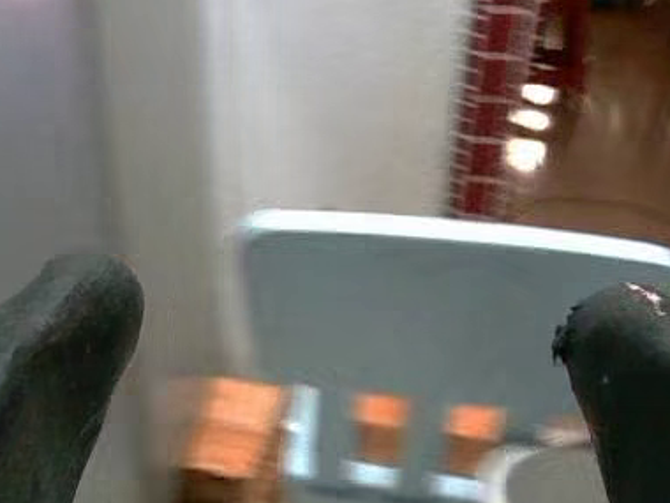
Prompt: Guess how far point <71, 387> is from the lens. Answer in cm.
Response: 7.9 cm.

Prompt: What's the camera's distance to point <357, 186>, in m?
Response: 0.934 m.

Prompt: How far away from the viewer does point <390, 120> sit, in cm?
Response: 88.9 cm.

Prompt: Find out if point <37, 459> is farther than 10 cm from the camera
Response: No.

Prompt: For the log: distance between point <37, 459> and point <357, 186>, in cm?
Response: 87.3 cm.

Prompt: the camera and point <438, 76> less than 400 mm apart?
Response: No.

